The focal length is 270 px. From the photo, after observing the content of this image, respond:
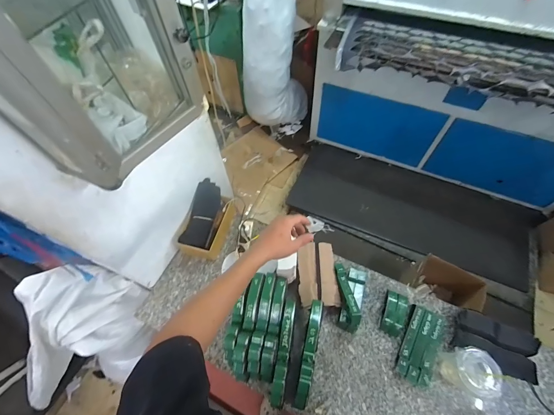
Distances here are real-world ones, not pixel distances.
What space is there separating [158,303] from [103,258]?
334 millimetres

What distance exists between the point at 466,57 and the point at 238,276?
1.549m

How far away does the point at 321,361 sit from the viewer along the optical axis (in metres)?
0.917

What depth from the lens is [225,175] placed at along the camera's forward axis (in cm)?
130.3

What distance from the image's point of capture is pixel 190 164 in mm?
1046

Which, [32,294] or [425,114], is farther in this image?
[425,114]

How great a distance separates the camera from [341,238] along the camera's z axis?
191.2 centimetres

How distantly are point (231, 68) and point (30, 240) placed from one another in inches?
78.00

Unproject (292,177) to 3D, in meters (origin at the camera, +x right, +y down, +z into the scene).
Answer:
(0.135, -0.258, 2.261)

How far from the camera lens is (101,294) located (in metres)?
1.178

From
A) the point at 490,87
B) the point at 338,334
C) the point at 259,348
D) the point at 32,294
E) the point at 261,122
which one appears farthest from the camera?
the point at 261,122

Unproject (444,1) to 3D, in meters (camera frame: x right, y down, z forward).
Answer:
(0.849, -1.048, 1.347)

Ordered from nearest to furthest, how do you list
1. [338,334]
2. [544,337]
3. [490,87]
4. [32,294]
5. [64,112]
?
[64,112]
[338,334]
[32,294]
[490,87]
[544,337]

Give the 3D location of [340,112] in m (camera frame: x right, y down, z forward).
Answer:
(0.496, -0.749, 2.084)

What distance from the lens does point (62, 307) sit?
1100mm

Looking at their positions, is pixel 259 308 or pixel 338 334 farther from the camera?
pixel 338 334

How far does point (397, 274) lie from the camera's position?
68.84 inches

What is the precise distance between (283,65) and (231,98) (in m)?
0.650

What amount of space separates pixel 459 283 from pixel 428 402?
0.771m

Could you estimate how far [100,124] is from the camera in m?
0.500

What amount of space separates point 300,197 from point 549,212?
1.828 m

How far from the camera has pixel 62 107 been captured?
39.1 centimetres

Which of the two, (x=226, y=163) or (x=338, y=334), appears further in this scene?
(x=226, y=163)
